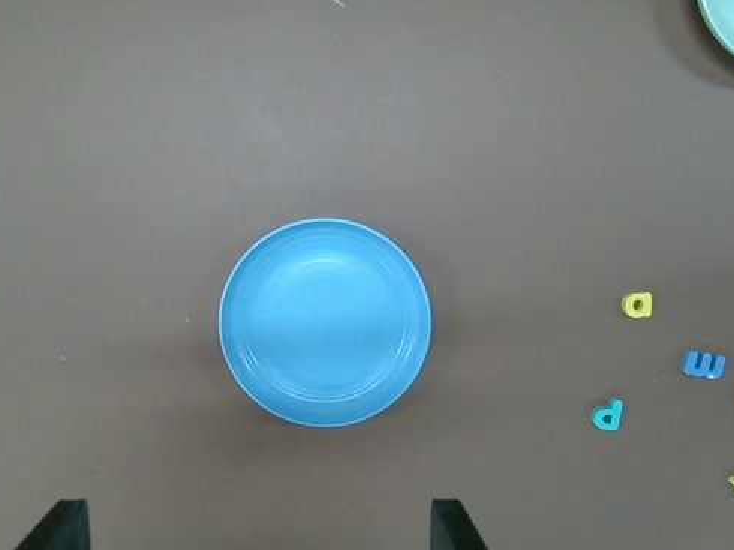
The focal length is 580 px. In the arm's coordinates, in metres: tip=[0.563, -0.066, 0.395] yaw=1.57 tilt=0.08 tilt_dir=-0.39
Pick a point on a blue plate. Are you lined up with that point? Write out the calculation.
Blue plate: at (325, 304)
Where the gripper would land: (300, 291)
Offset right in the image ≈ 0.024 m
Offset up in the image ≈ -0.014 m
Image right, in the arm's axes = (cos(yaw), sin(yaw)) = (cos(1.57), sin(1.57)) = (0.001, 1.000)
Image up, in the arm's axes = (-sin(yaw), cos(yaw)) = (-1.000, 0.001)
Move = offset right × image right + offset up × image up = 0.024 × (0.001, 1.000) + (-0.014) × (-1.000, 0.001) = (0.014, 0.024) m
Target = tip + move = (0.563, -0.066) + (0.014, 0.024) = (0.577, -0.042) m
Length of the move = √(0.014² + 0.024²) = 0.028 m
Lined up (within 0.02 m)? 0.028 ≥ 0.02, so no
